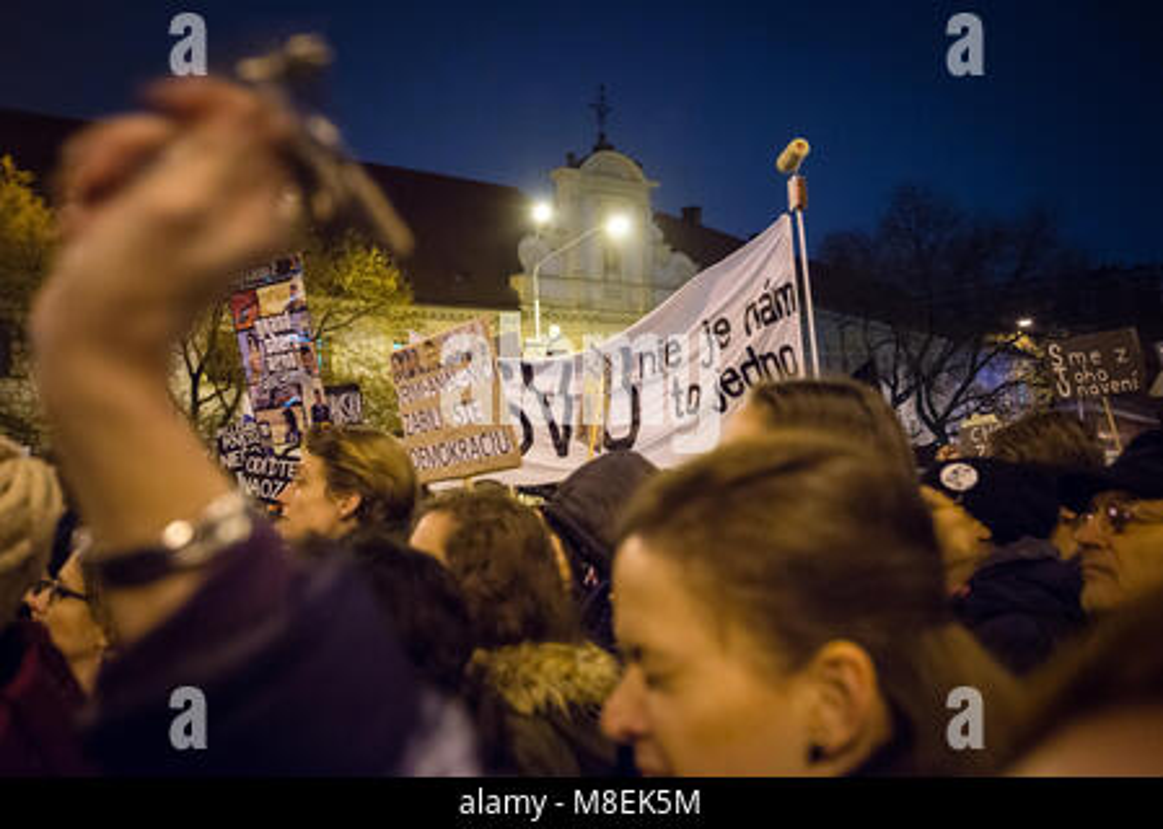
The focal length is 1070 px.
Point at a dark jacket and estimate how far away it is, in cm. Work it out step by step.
Position in the image: (265, 677)
Edges: (97, 692), (407, 664)
Apparent size = √((407 − 97)² + (692 − 664)²) = 311 px
Actual size ≈ 30.7 cm
Distance = focal length × actual size / apparent size = 1070 × 30.7 / 311 = 105.6 cm
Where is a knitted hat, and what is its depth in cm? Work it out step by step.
Position in the image: (1001, 496)
Edges: (925, 472), (1055, 516)
Apparent size = √((1055 − 925)² + (516 − 472)²) = 137 px
Actual size ≈ 28.3 cm
Distance = focal length × actual size / apparent size = 1070 × 28.3 / 137 = 221.0 cm
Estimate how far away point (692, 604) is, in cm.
126.8
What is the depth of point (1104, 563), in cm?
204.5
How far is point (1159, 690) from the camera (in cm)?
109.7
